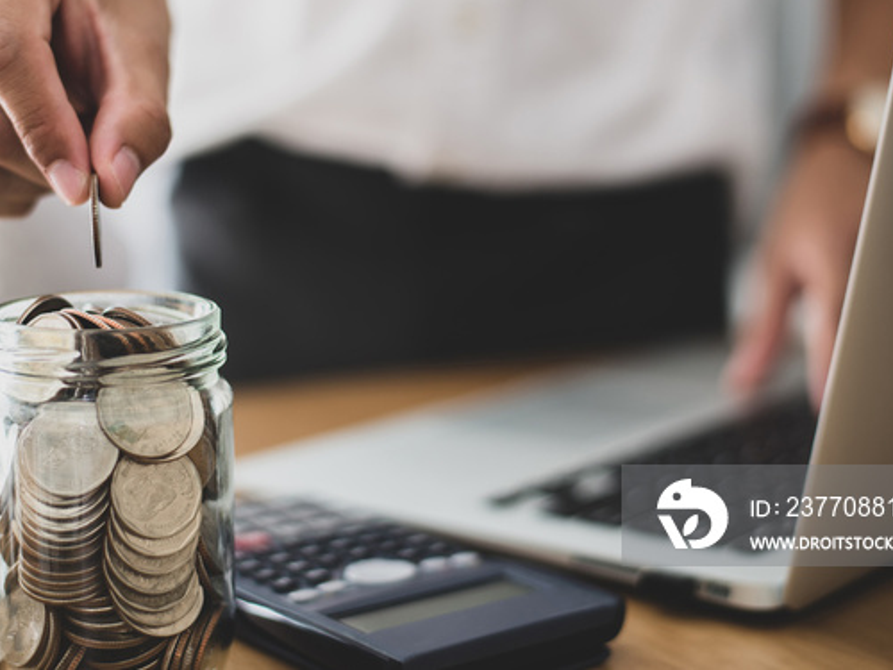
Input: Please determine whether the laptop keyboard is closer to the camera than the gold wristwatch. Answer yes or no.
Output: yes
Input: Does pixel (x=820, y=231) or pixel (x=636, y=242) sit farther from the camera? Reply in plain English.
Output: Between pixel (x=820, y=231) and pixel (x=636, y=242), the more distant from the lens is pixel (x=636, y=242).
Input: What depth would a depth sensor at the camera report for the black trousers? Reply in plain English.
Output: Seen from the camera, the black trousers lies at a depth of 106.8cm.
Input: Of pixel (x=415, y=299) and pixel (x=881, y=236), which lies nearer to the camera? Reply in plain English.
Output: Checking pixel (x=415, y=299) against pixel (x=881, y=236), the one with less depth is pixel (x=881, y=236).
